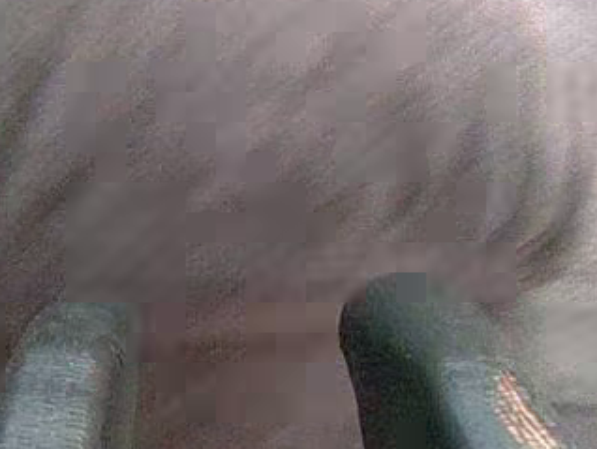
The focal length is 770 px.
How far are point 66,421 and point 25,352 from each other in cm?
1.7

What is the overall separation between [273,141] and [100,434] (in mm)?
73

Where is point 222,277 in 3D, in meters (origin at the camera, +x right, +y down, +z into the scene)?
(-0.014, 0.010, 0.138)

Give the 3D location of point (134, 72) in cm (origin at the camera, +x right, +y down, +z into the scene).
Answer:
(-2.5, -2.3, 11.5)

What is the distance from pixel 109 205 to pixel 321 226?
0.039m

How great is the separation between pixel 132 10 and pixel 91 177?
0.026 metres

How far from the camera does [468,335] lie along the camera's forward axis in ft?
0.265

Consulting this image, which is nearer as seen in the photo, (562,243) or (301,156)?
(301,156)

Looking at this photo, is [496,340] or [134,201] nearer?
[496,340]

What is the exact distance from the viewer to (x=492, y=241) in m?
0.162

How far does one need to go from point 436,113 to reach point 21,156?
72 mm

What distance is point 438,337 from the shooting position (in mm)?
81

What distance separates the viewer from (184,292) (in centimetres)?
13.9

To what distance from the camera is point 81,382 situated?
6.8 cm

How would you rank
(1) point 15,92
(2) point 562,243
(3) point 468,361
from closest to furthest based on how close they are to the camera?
(3) point 468,361
(1) point 15,92
(2) point 562,243

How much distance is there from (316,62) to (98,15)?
0.036m

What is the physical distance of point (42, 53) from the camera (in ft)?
0.361

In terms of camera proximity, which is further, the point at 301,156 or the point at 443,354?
the point at 301,156

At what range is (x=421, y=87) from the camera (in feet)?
0.451

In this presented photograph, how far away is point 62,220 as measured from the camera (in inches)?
4.77

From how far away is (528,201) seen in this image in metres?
0.161

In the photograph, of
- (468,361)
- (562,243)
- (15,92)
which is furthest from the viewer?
(562,243)

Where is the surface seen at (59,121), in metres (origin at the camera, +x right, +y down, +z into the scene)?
(-0.036, -0.016, 0.113)
